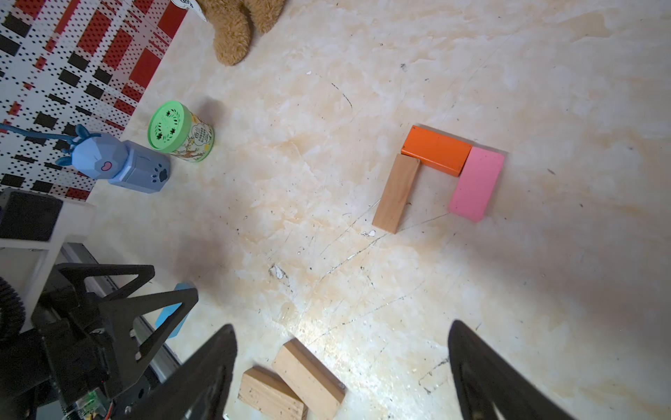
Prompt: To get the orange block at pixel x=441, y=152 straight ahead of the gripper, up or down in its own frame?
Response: up

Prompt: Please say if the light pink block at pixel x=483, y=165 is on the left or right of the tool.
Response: right

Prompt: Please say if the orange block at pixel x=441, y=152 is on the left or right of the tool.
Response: right

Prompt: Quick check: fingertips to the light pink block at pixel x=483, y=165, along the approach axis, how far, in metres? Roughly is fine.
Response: approximately 0.15 metres

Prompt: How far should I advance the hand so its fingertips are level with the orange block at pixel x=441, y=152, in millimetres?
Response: approximately 167 millimetres

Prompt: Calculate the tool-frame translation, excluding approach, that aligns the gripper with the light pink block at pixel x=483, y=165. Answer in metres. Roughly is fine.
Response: 0.13 metres to the right, 0.02 metres up

